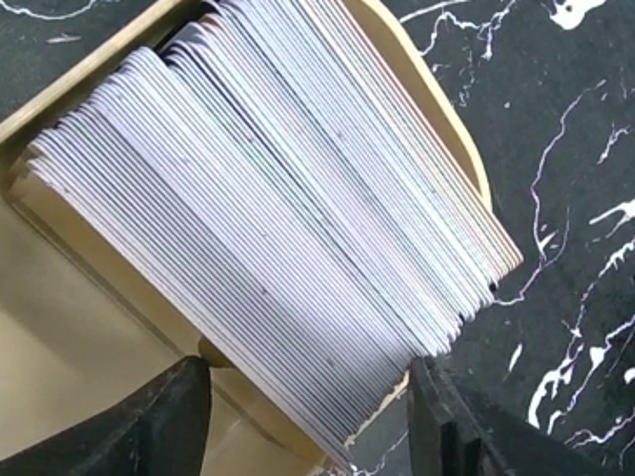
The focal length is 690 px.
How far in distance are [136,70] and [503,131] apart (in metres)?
0.141

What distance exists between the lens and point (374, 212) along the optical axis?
0.458 ft

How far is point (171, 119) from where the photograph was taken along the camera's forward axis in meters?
0.122

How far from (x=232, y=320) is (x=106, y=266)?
0.054m

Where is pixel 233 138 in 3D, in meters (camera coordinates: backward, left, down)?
(-0.127, 0.015, -0.018)

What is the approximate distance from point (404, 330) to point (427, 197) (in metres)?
0.029

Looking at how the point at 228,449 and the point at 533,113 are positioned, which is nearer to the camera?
the point at 228,449

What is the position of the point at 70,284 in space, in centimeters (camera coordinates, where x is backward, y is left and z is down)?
(-17.1, 6.1, 1.2)

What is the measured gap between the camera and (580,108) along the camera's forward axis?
0.238 meters

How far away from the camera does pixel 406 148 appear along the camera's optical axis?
140 mm

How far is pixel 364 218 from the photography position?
139mm

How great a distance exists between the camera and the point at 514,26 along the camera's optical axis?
225 millimetres

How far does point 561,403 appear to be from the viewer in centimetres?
24.5

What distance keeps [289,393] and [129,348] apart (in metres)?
0.061

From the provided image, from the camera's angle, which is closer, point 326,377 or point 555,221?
point 326,377

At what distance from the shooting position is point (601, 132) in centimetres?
24.3

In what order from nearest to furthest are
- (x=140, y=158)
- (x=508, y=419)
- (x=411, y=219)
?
(x=508, y=419) → (x=140, y=158) → (x=411, y=219)

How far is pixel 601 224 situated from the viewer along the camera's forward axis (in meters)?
0.247

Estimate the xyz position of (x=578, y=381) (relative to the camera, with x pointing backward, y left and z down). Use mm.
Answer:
(-247, -97, 53)

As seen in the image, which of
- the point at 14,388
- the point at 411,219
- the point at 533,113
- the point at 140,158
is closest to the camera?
the point at 140,158

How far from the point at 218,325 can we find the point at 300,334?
0.055ft

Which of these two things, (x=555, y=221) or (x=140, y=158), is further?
(x=555, y=221)

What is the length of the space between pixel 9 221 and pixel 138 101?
65 millimetres
